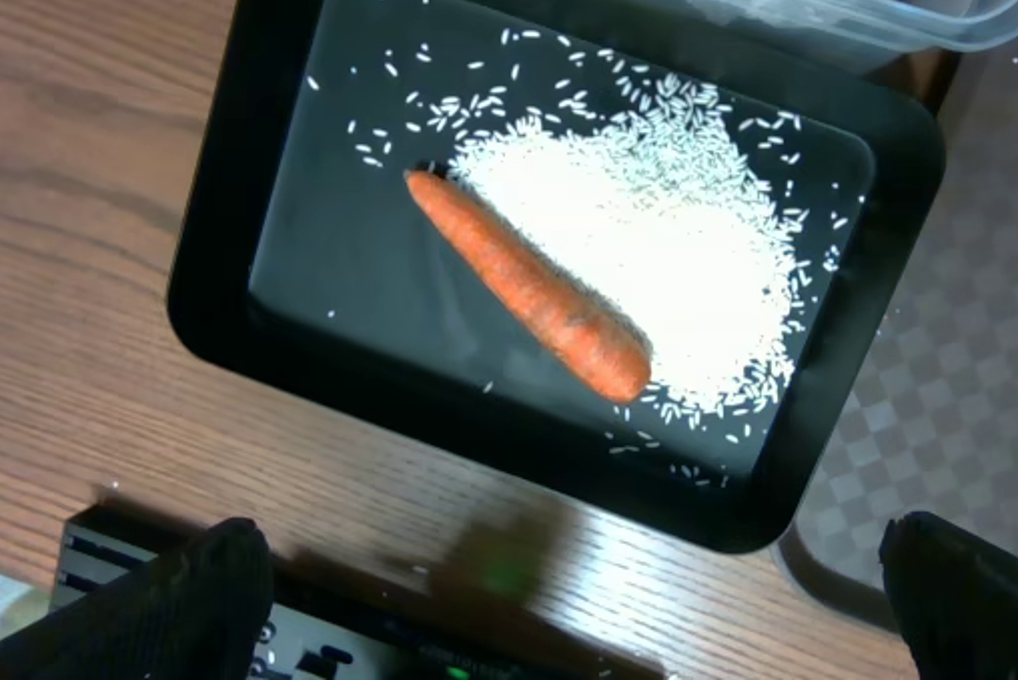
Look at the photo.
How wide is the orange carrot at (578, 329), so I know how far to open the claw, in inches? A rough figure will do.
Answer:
1 in
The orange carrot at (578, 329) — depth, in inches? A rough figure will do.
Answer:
11 in
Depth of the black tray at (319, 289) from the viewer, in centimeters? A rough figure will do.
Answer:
30 cm
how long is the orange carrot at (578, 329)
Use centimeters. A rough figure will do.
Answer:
14 cm
